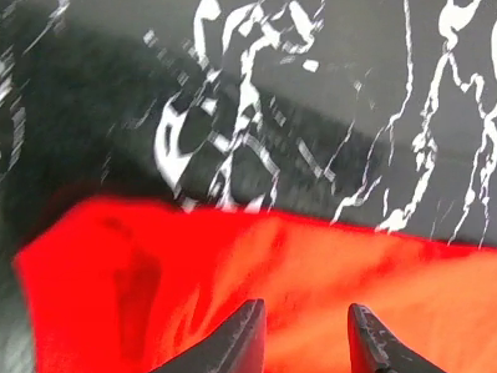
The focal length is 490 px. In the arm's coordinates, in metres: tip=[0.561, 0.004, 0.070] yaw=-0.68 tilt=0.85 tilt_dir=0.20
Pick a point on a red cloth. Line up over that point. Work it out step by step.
Red cloth: pixel (128, 281)
Where the gripper would land: (238, 277)
Gap right in the picture ~ -0.039 m
Gap up in the picture ~ 0.004 m
Picture right, in the arm's axes = (cos(yaw), sin(yaw)) = (cos(-0.68), sin(-0.68)) = (0.778, -0.629)
Picture up, in the arm's axes = (-sin(yaw), cos(yaw)) = (0.629, 0.778)
Move = gap right * picture right + gap up * picture up = -0.039 * (0.778, -0.629) + 0.004 * (0.629, 0.778) = (-0.028, 0.028) m
Target = tip + move = (0.561, 0.004) + (-0.028, 0.028) = (0.533, 0.032) m
Length of the move = sqrt((-0.028)**2 + 0.028**2) = 0.040 m
Lined up before the move (within 0.02 m)? 0.040 >= 0.02, so no
